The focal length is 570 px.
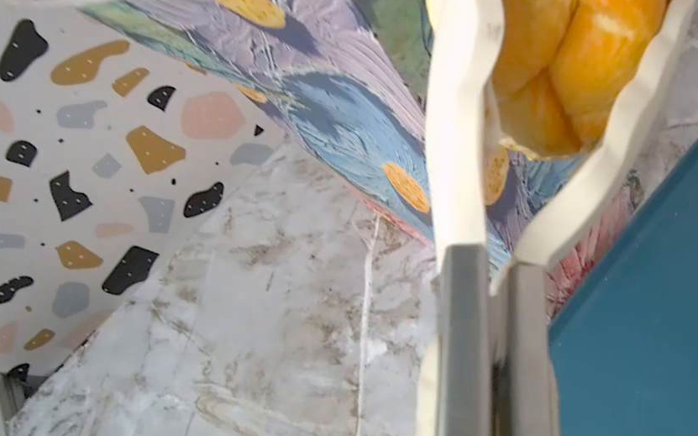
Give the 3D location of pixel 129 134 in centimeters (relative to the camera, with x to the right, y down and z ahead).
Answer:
(-20.1, -7.5, 62.2)

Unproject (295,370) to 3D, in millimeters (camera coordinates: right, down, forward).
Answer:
(-35, 109, 452)

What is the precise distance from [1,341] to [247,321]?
0.941ft

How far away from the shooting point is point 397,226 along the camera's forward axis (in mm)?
468

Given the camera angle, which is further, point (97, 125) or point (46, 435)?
point (97, 125)

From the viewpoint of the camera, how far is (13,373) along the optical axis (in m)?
0.671

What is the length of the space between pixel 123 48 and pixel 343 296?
307 mm

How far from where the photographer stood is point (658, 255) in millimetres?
325

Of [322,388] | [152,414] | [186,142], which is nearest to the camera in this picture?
[322,388]

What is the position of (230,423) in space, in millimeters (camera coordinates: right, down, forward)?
(-82, 146, 459)

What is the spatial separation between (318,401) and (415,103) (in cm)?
27.6

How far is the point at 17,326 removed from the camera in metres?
0.652

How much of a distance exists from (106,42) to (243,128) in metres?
0.146

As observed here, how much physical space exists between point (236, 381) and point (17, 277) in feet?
0.907

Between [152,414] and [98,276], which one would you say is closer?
[152,414]

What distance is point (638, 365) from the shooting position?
0.988 ft

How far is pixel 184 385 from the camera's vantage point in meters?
0.507

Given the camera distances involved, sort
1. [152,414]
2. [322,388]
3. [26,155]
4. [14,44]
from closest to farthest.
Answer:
[322,388], [152,414], [14,44], [26,155]

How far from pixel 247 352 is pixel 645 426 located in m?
0.314

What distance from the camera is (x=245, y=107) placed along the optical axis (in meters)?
0.661

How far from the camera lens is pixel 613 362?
311mm

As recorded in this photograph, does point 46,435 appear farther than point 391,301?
Yes

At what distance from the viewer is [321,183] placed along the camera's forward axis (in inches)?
21.64
